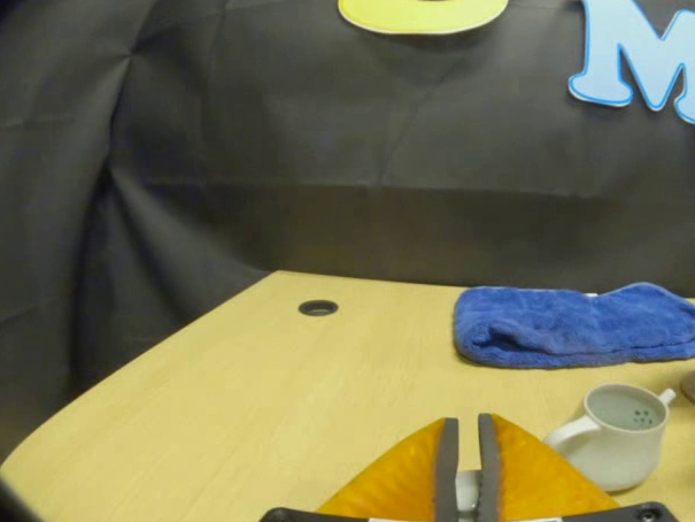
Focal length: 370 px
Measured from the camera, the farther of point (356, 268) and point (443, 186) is point (356, 268).
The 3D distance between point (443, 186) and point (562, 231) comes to 9 inches.
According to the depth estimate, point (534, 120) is 20 inches from the camera.
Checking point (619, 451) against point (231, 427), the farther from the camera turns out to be point (231, 427).
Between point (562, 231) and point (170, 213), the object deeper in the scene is point (170, 213).
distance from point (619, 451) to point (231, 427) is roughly 12 inches
